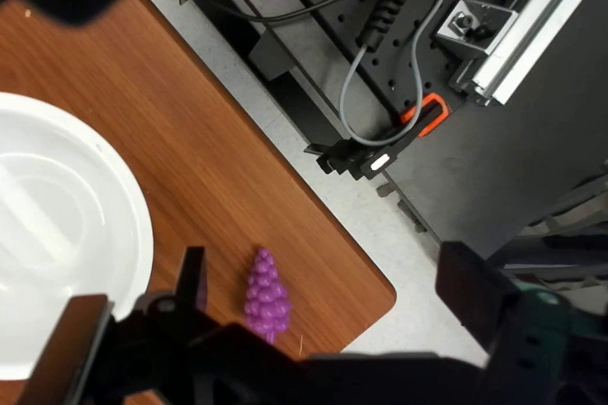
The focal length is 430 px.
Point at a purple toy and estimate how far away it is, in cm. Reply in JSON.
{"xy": [268, 305], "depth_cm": 36.5}
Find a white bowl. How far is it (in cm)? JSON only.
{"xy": [14, 220], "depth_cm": 35.8}
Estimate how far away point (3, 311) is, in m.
0.359
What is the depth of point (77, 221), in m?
0.364
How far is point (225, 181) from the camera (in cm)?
37.5
